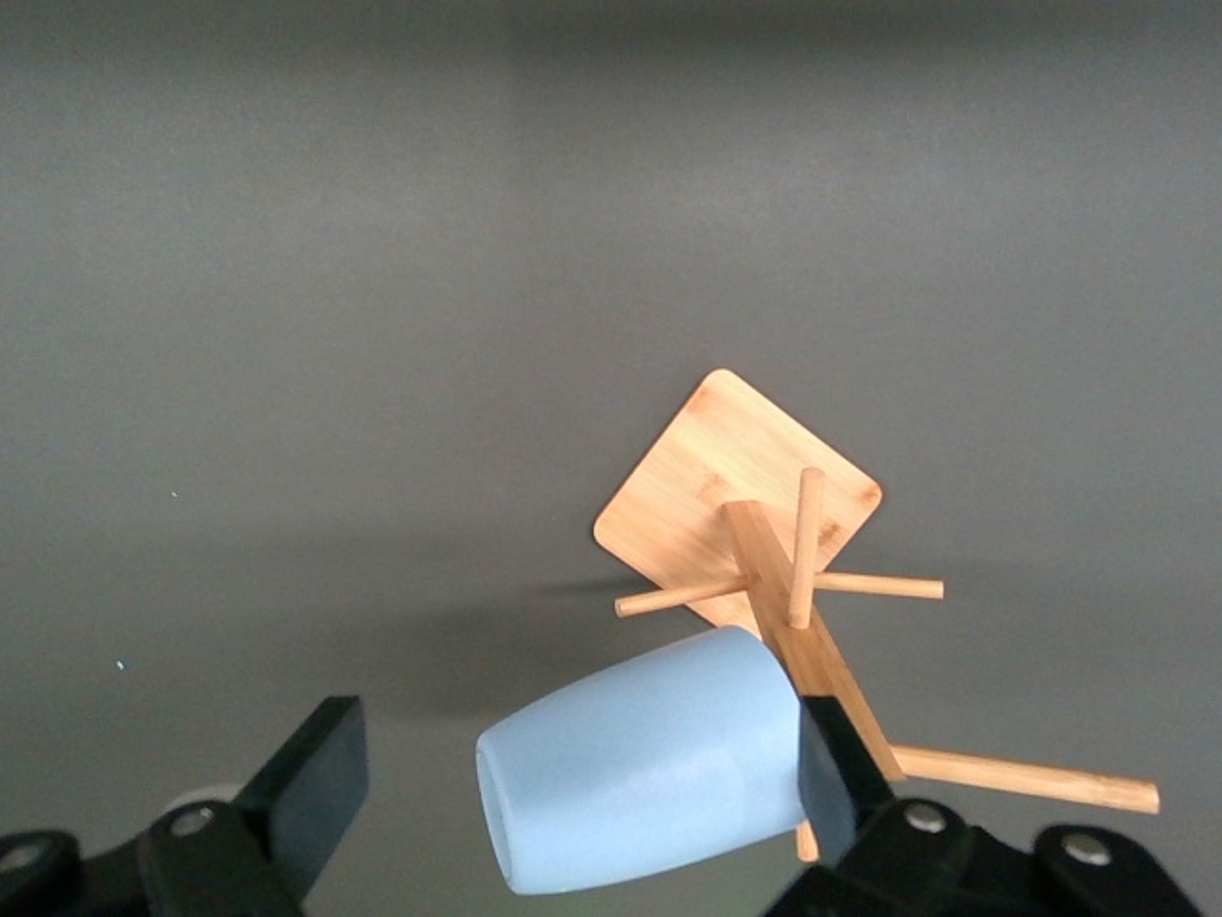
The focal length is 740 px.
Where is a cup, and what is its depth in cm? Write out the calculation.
Pixel: (655, 765)
Edge pixels: (611, 670), (676, 865)
Size in pixels = sqrt((676 - 611)**2 + (865 - 670)**2) = 206 px
Physical size ~ 6.9 cm
Distance from the camera = focal length * physical size / size in pixels = 740 * 6.9 / 206 = 24.8 cm
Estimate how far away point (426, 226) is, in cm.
52.4
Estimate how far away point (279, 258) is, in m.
0.530
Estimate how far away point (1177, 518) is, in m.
0.556
